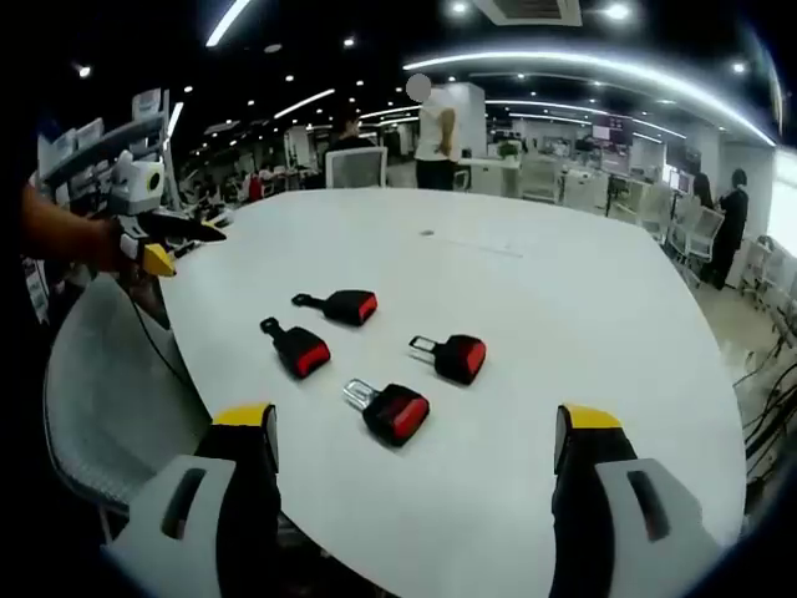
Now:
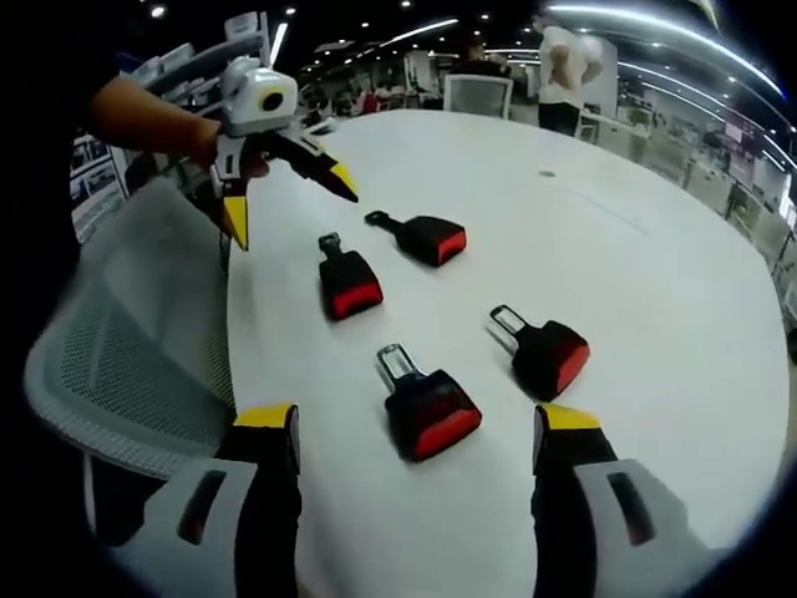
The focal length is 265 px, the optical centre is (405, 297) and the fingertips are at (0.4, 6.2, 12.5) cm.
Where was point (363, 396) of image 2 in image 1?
[341, 423]
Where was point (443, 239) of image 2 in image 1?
[361, 304]
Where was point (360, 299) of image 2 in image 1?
[315, 358]
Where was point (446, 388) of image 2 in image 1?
[399, 392]
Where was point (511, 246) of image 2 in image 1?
[410, 297]
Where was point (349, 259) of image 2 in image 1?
[294, 333]
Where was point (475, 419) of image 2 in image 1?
[425, 404]
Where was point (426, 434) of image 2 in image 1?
[398, 422]
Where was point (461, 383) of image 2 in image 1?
[407, 386]
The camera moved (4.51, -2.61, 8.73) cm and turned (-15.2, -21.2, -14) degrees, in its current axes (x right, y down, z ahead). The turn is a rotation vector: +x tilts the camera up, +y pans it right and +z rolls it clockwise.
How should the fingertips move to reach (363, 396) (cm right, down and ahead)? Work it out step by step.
In image 1: (341, 423)
Lens distortion: too large to triangulate
Depth by eye ≈ 19.2 cm
Right of the camera ≈ -3.3 cm
Down from the camera ≈ 7.7 cm
From the fingertips = (right, down, depth) − fingertips = (-3.3, 7.7, 19.2) − (0.4, 6.2, 12.5) = (-3.7, 1.5, 6.7) cm
Between the fingers? no
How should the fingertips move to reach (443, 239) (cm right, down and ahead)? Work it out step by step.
In image 1: (361, 304)
Lens distortion: too large to triangulate
Depth by eye ≈ 27.2 cm
Right of the camera ≈ 4.1 cm
Down from the camera ≈ -6.1 cm
From the fingertips = (right, down, depth) − fingertips = (4.1, -6.1, 27.2) − (0.4, 6.2, 12.5) = (3.7, -12.3, 14.7) cm
Between the fingers? no
